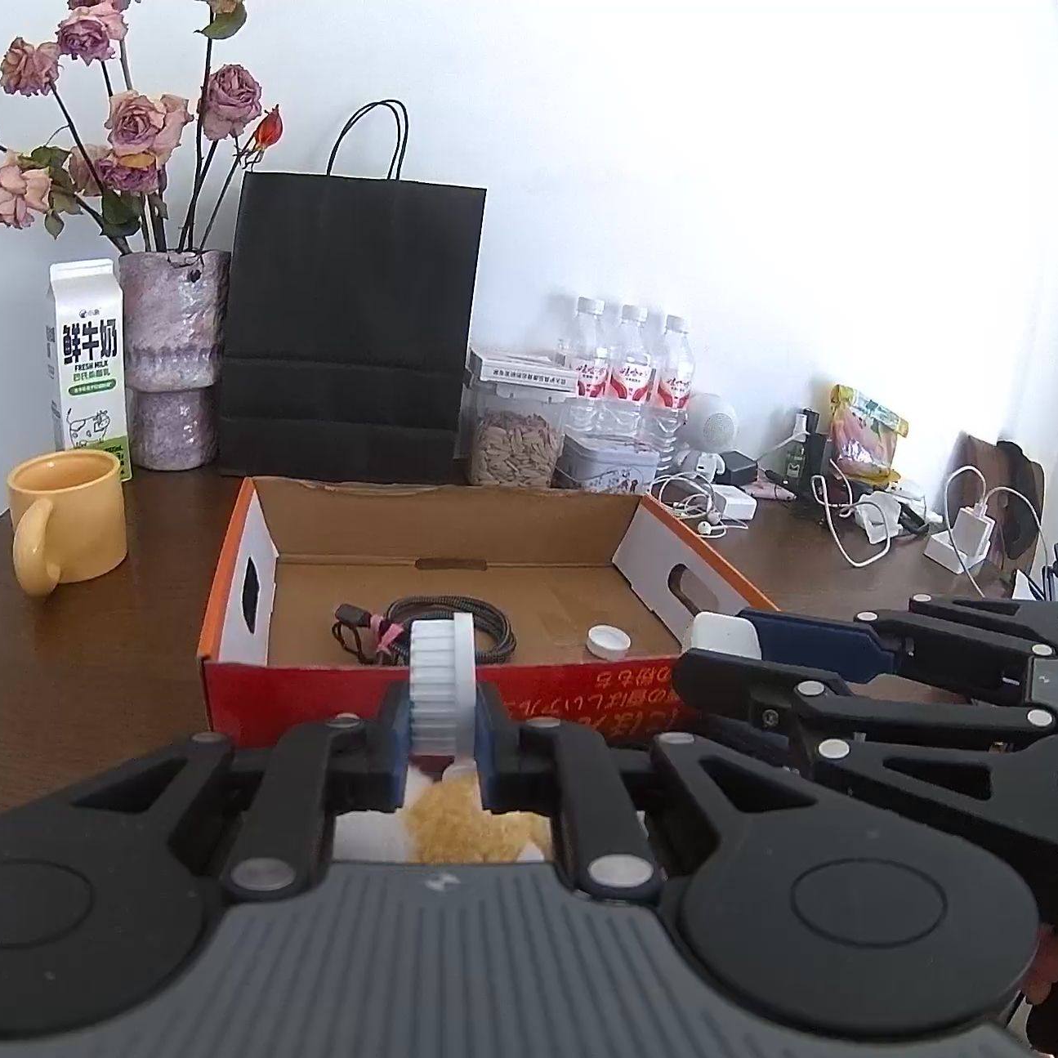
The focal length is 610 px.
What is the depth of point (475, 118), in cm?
59.4
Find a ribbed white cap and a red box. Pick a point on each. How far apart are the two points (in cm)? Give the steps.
Ribbed white cap: at (442, 685), depth ~ 14.2 cm
Red box: at (636, 701), depth ~ 29.5 cm
Gap across the image ~ 10.9 cm
Depth gap = 29.5 - 14.2 = 15.3 cm
Total distance = sqrt(gap across the image**2 + depth gap**2) = sqrt(10.9**2 + 15.3**2) = 18.8 cm
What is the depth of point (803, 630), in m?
0.17
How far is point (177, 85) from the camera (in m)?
0.52
